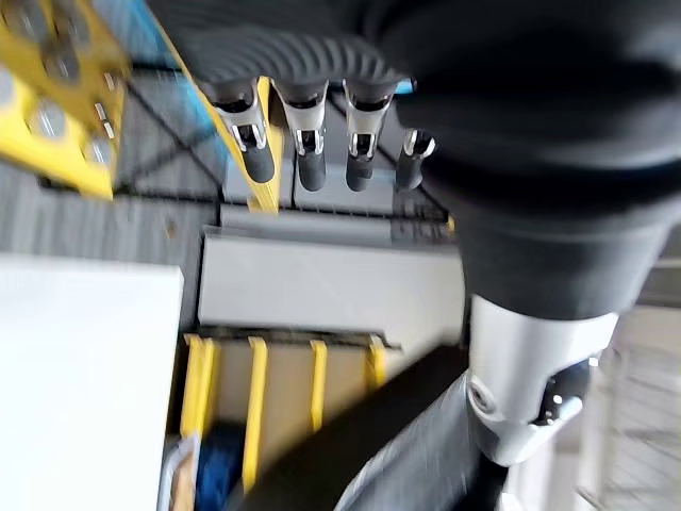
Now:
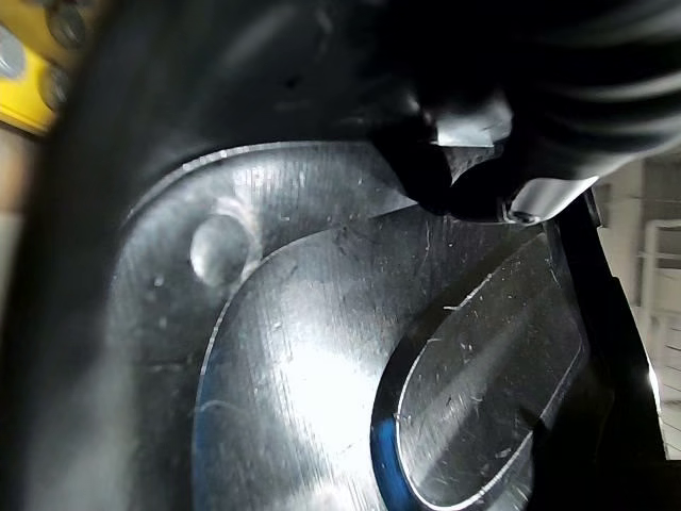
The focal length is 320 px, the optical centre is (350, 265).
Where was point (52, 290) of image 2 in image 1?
moved
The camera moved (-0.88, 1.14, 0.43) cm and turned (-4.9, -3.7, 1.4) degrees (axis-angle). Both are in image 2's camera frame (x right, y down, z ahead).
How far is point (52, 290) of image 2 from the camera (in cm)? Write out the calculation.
Match in image 1: it moved, so can't triangulate
Estimated depth: about 7.3 cm
